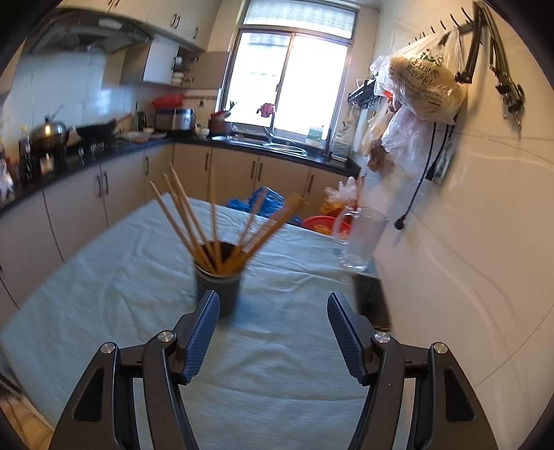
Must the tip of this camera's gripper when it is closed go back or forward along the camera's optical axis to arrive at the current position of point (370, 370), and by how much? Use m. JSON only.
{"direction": "back", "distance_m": 0.068}

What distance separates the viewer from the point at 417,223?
555 millimetres

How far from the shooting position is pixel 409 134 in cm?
53.1

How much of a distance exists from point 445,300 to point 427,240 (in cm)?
19.5

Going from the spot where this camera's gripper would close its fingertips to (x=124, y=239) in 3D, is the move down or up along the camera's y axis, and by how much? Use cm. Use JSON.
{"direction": "up", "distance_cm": 3.6}

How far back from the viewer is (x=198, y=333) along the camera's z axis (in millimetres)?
82

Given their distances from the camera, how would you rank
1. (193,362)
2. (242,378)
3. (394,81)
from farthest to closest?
(394,81)
(242,378)
(193,362)

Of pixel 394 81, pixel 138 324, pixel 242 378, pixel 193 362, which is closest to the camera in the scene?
pixel 193 362

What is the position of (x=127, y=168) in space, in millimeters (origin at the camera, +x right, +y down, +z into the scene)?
(-899, -437, 1033)

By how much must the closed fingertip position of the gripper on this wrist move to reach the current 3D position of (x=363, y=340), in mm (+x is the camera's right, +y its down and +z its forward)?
(36, 5, -55)

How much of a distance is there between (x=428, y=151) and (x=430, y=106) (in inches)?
6.71

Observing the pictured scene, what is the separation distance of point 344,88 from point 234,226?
177.4 centimetres

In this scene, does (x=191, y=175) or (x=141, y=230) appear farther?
(x=191, y=175)

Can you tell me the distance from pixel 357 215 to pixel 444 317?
1.080 ft

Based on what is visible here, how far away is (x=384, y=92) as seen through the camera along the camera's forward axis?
0.621 m

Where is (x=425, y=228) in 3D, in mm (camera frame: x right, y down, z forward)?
(446, -31, 510)

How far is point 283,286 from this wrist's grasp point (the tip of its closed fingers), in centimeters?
29.9

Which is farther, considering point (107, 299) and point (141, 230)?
point (141, 230)

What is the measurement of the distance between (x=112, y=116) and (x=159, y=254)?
164.1 cm

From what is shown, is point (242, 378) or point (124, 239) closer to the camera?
point (242, 378)

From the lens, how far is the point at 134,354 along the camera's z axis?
0.063 metres

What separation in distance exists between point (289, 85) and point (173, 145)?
3.924ft

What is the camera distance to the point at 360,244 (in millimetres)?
488

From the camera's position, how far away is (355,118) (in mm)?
1479

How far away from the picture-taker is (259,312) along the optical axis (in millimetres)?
354

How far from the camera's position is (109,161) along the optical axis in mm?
869

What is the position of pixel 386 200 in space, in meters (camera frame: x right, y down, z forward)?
(0.496, -0.172, 0.831)
